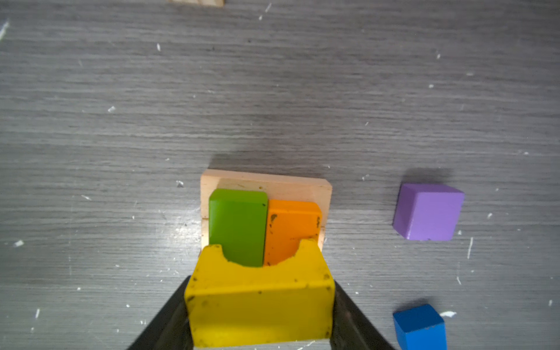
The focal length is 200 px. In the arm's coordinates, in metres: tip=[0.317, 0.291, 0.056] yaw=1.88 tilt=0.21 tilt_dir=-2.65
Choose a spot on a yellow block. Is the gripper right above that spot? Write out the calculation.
Yellow block: pixel (260, 315)
Where the gripper would land: (266, 288)
Offset right in the image: about -0.001 m
Offset up in the image: about 0.006 m (as if seen from straight overhead; perspective puts the point's pixel below the landing spot)
Image right, in the arm's axes = (cos(yaw), sin(yaw)) = (cos(1.88), sin(1.88)) = (-0.304, 0.953)
Image up, in the arm's axes = (-sin(yaw), cos(yaw)) = (-0.953, -0.304)
Move = offset right * image right + offset up * image up = -0.001 * (-0.304, 0.953) + 0.006 * (-0.953, -0.304) = (-0.005, -0.003) m
Target = tip + move = (0.317, 0.291) + (-0.005, -0.003) = (0.312, 0.288) m
Distance to move = sqrt((-0.005)^2 + (-0.003)^2) = 0.006 m
Lined up (within 0.02 m)? 0.006 < 0.02, so yes
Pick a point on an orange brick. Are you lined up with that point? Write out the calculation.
Orange brick: pixel (292, 227)
Where the gripper would land: (266, 288)
Offset right in the image: about 0.014 m
Offset up in the image: about 0.023 m
Image right, in the arm's axes = (cos(yaw), sin(yaw)) = (cos(1.88), sin(1.88)) = (-0.304, 0.953)
Image up, in the arm's axes = (-sin(yaw), cos(yaw)) = (-0.953, -0.304)
Move = offset right * image right + offset up * image up = 0.014 * (-0.304, 0.953) + 0.023 * (-0.953, -0.304) = (-0.026, 0.006) m
Target = tip + move = (0.317, 0.291) + (-0.026, 0.006) = (0.291, 0.297) m
Distance to move = sqrt((-0.026)^2 + 0.006^2) = 0.027 m
Lined up (within 0.02 m)? 0.027 >= 0.02, so no
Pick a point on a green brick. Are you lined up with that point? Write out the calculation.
Green brick: pixel (238, 226)
Where the gripper would land: (266, 288)
Offset right in the image: about -0.014 m
Offset up in the image: about 0.024 m
Image right, in the arm's axes = (cos(yaw), sin(yaw)) = (cos(1.88), sin(1.88)) = (-0.304, 0.953)
Image up, in the arm's axes = (-sin(yaw), cos(yaw)) = (-0.953, -0.304)
Move = offset right * image right + offset up * image up = -0.014 * (-0.304, 0.953) + 0.024 * (-0.953, -0.304) = (-0.019, -0.021) m
Target = tip + move = (0.317, 0.291) + (-0.019, -0.021) = (0.298, 0.270) m
Distance to move = sqrt((-0.019)^2 + (-0.021)^2) = 0.028 m
Lined up (within 0.02 m)? 0.028 >= 0.02, so no
